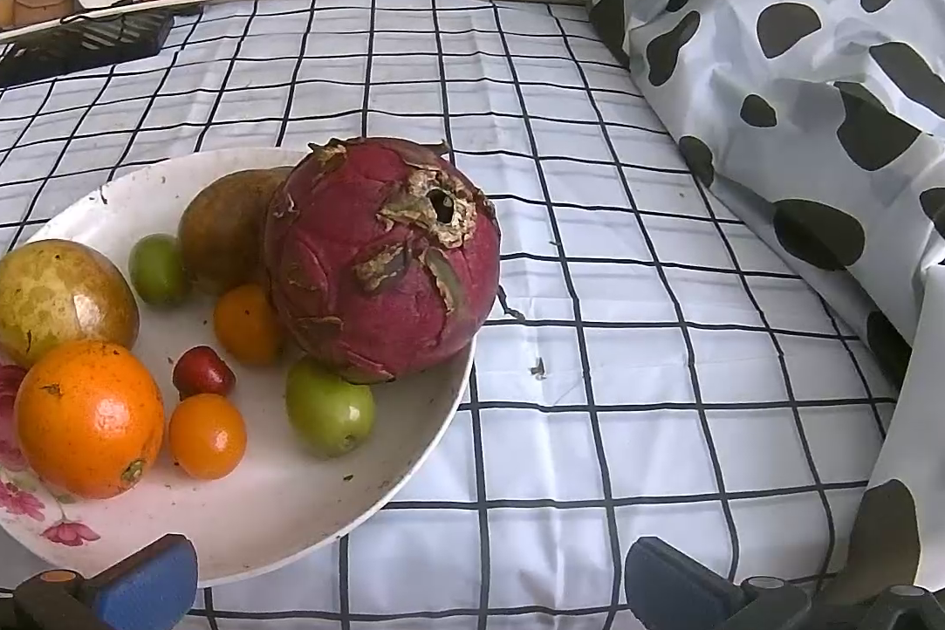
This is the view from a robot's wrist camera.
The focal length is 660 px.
Which direction, left or right, would you tug the red fruit at pixel (201,372) to get it nearer the middle of the image?

Right

If the dragon fruit at pixel (380,246) slid into the red fruit at pixel (201,372), which way would the red fruit at pixel (201,372) get knocked from the camera's view, left or right?

Left

